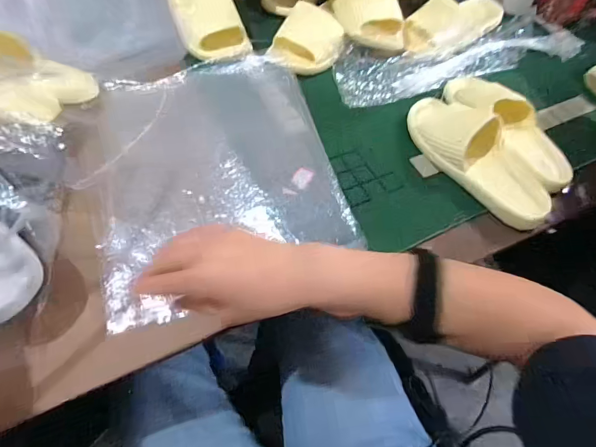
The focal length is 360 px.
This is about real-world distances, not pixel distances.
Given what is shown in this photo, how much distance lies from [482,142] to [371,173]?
0.167m

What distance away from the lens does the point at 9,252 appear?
1.239ft

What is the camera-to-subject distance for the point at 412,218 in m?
0.481

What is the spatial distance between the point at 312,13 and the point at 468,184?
0.403 m

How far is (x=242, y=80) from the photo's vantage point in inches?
23.21

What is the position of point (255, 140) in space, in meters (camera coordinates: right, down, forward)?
(-0.062, -0.124, 0.538)

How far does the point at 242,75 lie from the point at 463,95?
36.6cm

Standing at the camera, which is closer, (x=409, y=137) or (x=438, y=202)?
(x=438, y=202)

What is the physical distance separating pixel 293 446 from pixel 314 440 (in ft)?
0.125

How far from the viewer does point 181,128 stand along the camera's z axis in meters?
0.548

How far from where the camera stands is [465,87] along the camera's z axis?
0.595 metres

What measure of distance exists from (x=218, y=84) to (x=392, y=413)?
54.9 cm

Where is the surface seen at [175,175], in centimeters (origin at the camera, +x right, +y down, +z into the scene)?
(-16.8, -6.8, 51.2)

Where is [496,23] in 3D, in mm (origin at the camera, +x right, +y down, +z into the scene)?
(410, -412, 708)

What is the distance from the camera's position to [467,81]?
61.2 cm

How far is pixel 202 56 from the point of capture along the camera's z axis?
61.2 centimetres

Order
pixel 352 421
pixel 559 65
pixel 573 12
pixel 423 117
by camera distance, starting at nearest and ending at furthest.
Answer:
pixel 352 421 → pixel 423 117 → pixel 559 65 → pixel 573 12

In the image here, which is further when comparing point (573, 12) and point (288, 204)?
point (573, 12)

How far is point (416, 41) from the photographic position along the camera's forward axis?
2.289 ft

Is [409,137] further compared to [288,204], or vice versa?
[409,137]

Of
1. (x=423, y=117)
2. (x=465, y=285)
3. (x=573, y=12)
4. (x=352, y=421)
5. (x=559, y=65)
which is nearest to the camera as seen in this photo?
(x=465, y=285)

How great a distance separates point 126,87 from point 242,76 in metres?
0.184

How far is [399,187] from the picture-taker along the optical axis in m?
0.499
